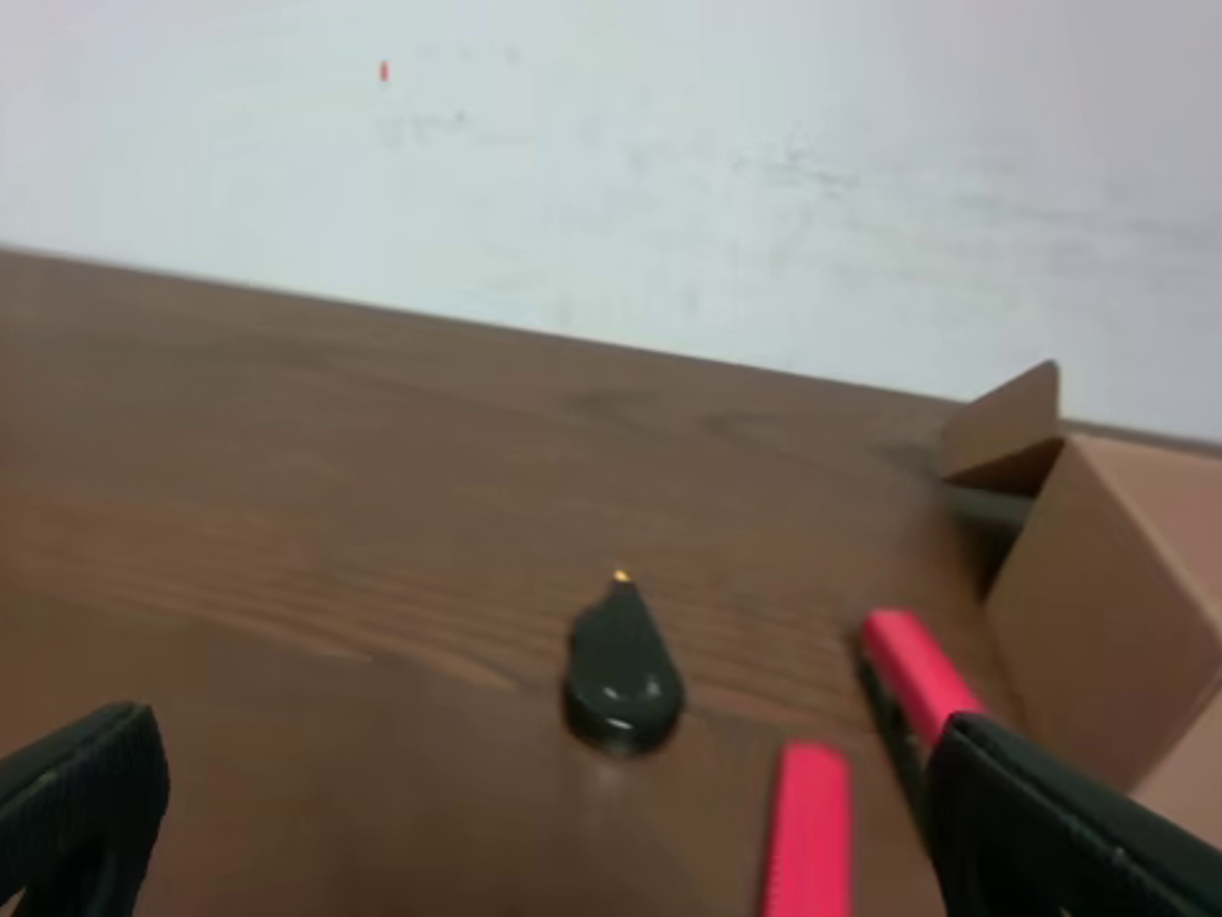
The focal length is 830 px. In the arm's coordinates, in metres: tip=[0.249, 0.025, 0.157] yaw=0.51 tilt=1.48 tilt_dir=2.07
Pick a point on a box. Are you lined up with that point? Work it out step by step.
Box: pixel (1172, 589)
Going straight down, the gripper lands: below the picture
Gap right in the picture ≈ 0.222 m
Gap up in the picture ≈ 0.146 m
Picture right, in the arm's axes = (cos(yaw), sin(yaw)) = (cos(0.51), sin(0.51)) = (0.873, 0.488)
Picture up, in the arm's axes = (-sin(yaw), cos(yaw)) = (-0.488, 0.873)
Move = gap right × picture right + gap up × picture up = 0.222 × (0.873, 0.488) + 0.146 × (-0.488, 0.873) = (0.123, 0.236) m
New position = tip + move = (0.249, 0.025) + (0.123, 0.236) = (0.372, 0.261) m
Distance to move = √(0.123² + 0.236²) = 0.266 m
Lined up (within 0.02 m)? 0.266 ≥ 0.02, so no
